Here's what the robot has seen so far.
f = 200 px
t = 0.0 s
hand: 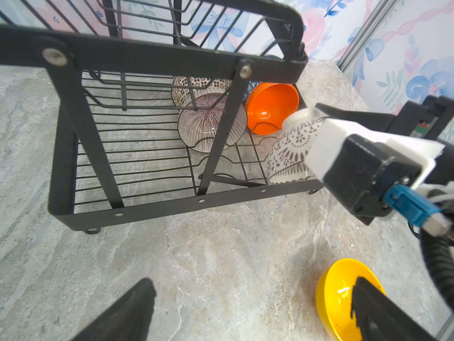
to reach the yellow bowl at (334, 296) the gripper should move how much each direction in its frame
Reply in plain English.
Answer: The end effector reaches the yellow bowl at (334, 296) with its fingertips after moving 12.9 cm to the right, 21.9 cm down and 13.9 cm forward.
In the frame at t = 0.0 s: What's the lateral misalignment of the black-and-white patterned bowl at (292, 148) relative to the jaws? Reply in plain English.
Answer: With respect to the gripper tips, the lateral displacement of the black-and-white patterned bowl at (292, 148) is 3.9 cm to the right.
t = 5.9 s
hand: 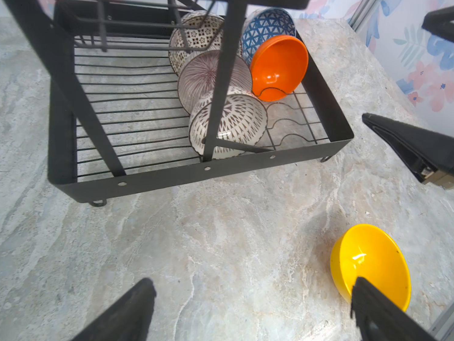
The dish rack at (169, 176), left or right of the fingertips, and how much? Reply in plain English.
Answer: Relative to the jaws, the side-to-side position of the dish rack at (169, 176) is 10.0 cm to the left.
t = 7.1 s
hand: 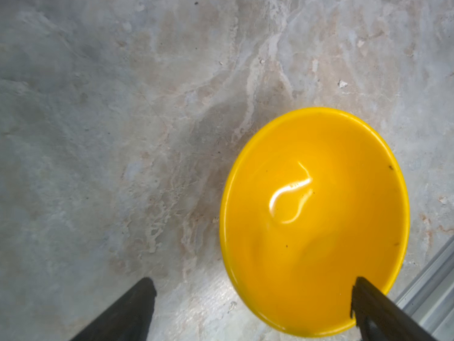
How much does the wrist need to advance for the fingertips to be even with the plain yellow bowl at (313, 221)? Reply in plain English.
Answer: Moving straight along its axis, the tool tip reaches the level of the plain yellow bowl at (313, 221) after 5.3 cm.
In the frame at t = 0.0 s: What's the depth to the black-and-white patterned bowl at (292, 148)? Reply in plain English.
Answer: The estimated depth of the black-and-white patterned bowl at (292, 148) from the camera is 19.7 cm.
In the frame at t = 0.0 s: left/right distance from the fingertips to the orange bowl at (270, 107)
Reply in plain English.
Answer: The sideways correction needed to align the end effector with the orange bowl at (270, 107) is 3.9 cm to the right.
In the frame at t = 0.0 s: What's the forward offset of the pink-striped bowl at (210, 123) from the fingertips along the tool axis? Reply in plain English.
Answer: The fingertips would draw level with the pink-striped bowl at (210, 123) after a forward move of 31.3 cm.
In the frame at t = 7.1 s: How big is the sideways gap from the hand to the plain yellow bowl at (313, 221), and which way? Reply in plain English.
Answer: The horizontal offset in the image from the tool tip to the plain yellow bowl at (313, 221) is 4.4 cm to the right.
